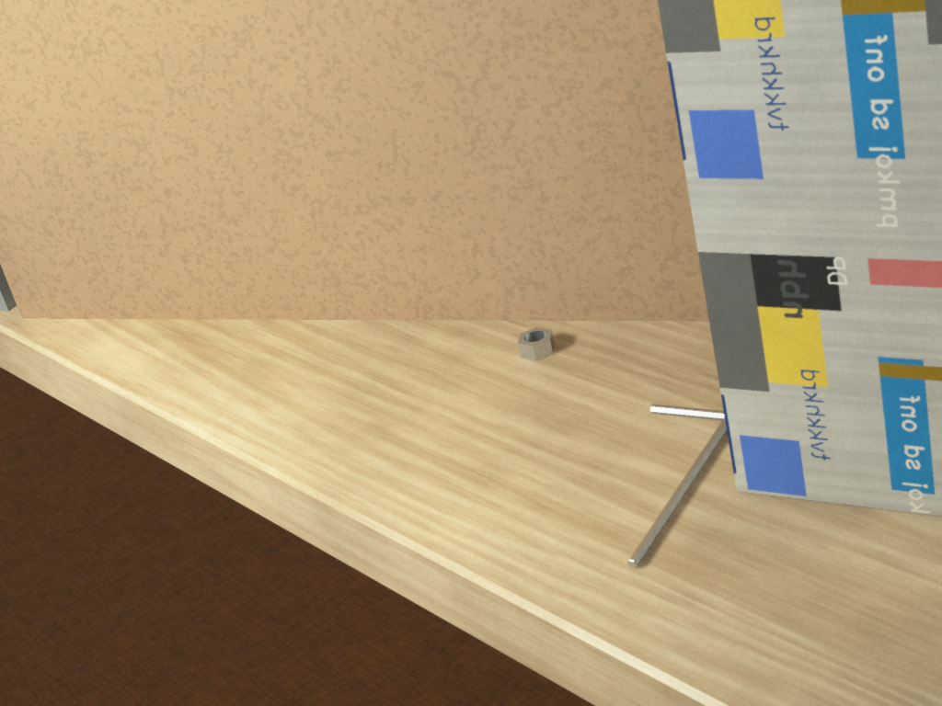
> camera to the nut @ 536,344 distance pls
about 59.9 cm
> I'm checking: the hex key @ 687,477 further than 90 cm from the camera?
no
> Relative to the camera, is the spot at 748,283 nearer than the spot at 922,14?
no
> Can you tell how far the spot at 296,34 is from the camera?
about 60.4 cm
